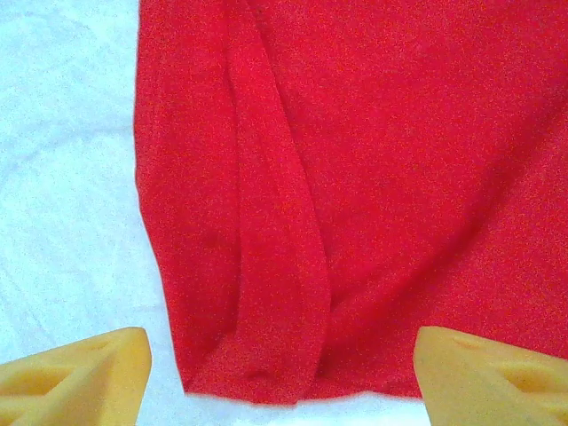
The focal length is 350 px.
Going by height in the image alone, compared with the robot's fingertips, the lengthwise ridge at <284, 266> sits higher.
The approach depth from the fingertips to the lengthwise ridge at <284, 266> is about 9.0 centimetres.
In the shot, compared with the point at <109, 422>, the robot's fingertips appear higher.
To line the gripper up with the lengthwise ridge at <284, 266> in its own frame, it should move 0.2 centimetres to the right and 3.6 centimetres down.
